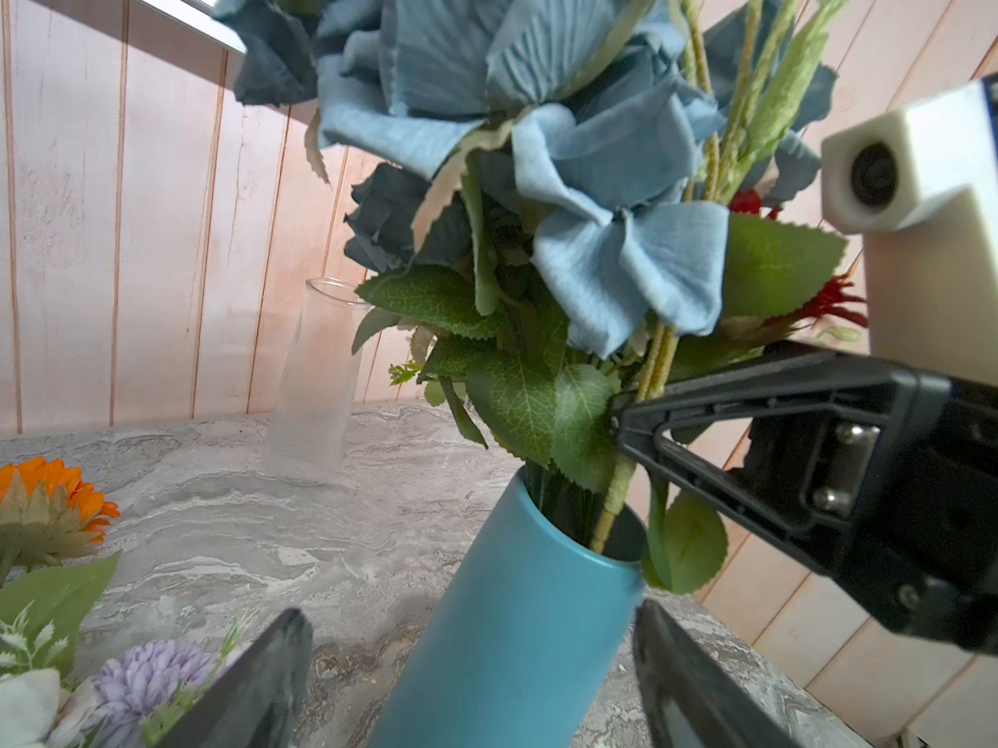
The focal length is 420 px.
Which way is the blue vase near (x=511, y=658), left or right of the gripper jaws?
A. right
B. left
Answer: A.
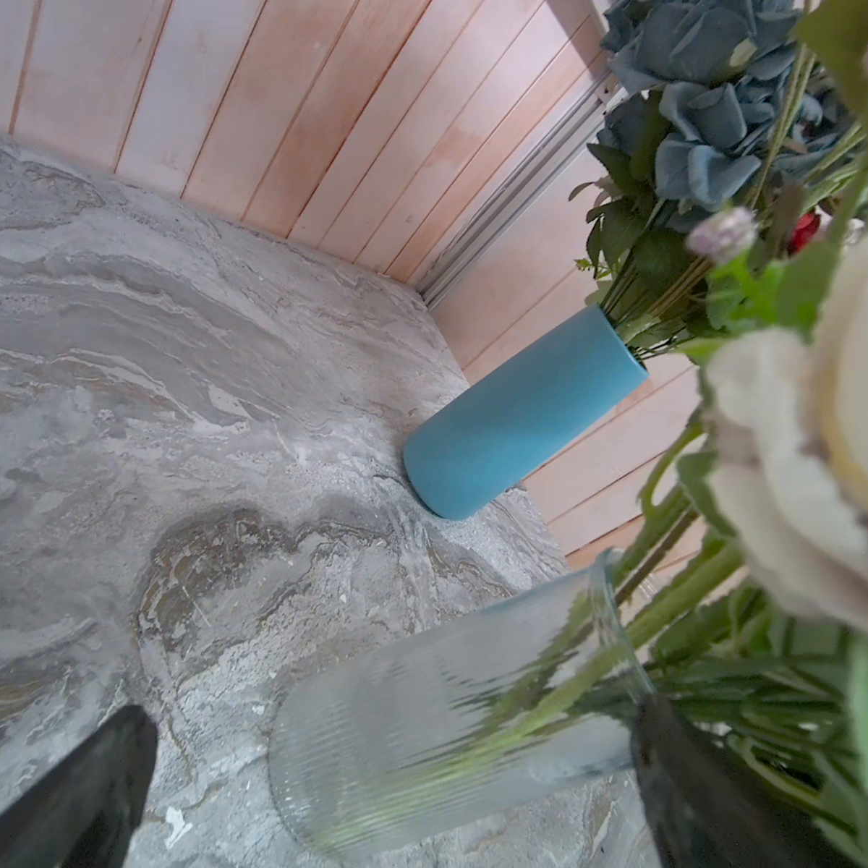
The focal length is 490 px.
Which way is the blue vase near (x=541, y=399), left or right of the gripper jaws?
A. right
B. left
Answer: A.
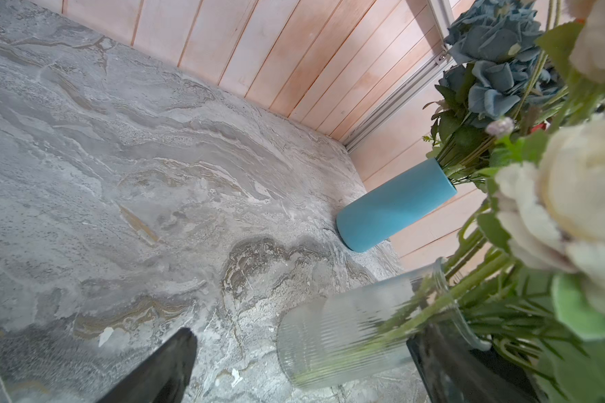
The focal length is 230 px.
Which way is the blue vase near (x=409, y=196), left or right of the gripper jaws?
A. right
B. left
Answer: A.
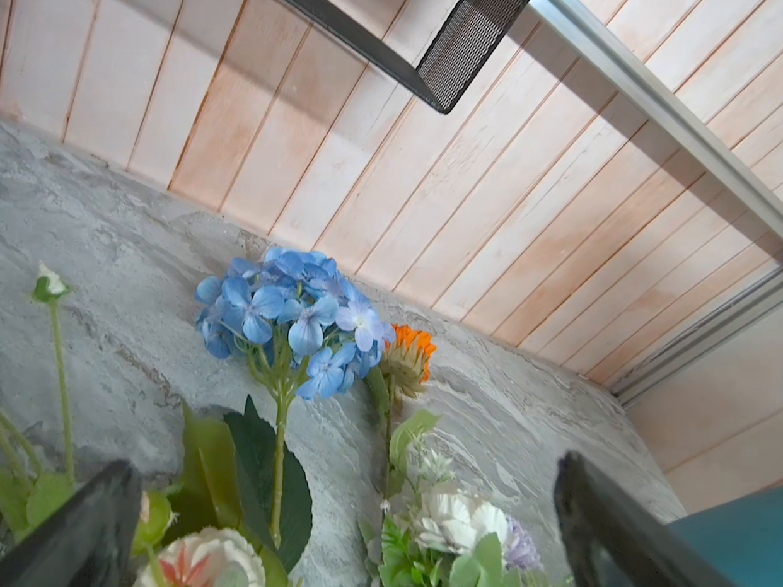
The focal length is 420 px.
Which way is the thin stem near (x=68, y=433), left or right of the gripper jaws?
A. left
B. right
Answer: A.
